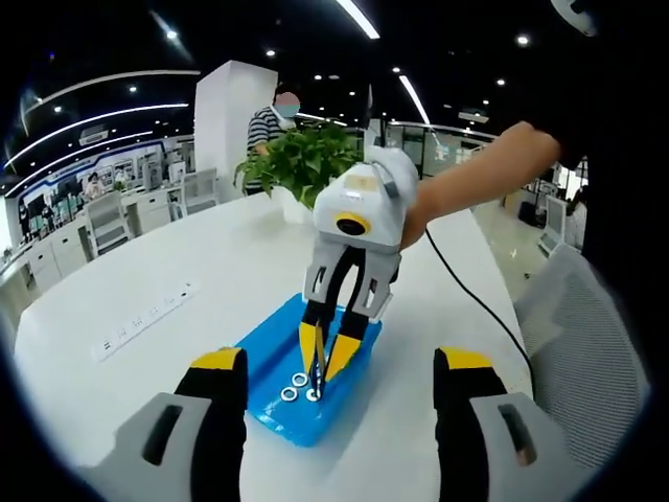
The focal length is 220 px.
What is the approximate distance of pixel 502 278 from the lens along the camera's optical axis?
41.8 cm

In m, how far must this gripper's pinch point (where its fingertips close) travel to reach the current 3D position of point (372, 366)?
0.157

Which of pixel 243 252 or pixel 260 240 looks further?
pixel 260 240

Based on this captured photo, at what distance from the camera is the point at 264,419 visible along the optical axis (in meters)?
0.137

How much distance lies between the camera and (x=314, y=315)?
18.9cm

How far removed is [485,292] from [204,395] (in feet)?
1.558

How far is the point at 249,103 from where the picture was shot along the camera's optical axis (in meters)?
2.604

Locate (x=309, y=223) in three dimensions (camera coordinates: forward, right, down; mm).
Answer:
(721, -95, -94)

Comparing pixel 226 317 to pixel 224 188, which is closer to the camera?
pixel 226 317

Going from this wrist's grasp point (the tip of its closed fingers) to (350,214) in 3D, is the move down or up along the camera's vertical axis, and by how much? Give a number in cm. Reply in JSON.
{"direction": "up", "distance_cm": 8.5}

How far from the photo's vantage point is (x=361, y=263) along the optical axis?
215mm

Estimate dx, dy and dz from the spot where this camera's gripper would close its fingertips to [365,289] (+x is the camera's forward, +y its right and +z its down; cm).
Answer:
(7.6, 2.0, -2.6)

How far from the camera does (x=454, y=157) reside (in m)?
5.144

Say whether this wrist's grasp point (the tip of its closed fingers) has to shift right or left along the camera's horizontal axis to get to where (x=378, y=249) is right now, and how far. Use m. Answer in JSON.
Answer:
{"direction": "right", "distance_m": 0.032}

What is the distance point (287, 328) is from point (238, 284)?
17.6 centimetres

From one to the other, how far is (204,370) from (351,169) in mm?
163

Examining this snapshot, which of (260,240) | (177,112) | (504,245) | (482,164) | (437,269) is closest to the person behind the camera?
(482,164)

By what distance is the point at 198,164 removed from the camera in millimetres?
2851

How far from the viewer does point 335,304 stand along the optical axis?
20.6cm

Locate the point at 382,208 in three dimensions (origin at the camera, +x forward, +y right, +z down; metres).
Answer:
(0.149, 0.030, -0.030)

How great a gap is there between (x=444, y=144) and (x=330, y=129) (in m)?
5.969

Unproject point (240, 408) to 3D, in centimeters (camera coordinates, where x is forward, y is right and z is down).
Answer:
(6.7, -4.0, 6.4)

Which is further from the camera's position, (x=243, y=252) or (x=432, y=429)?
(x=243, y=252)

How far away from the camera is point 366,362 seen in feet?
0.754

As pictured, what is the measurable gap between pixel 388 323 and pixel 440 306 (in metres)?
0.107

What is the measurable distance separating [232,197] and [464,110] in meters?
5.552

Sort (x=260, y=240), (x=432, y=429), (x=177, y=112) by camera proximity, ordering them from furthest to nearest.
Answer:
(x=177, y=112), (x=260, y=240), (x=432, y=429)
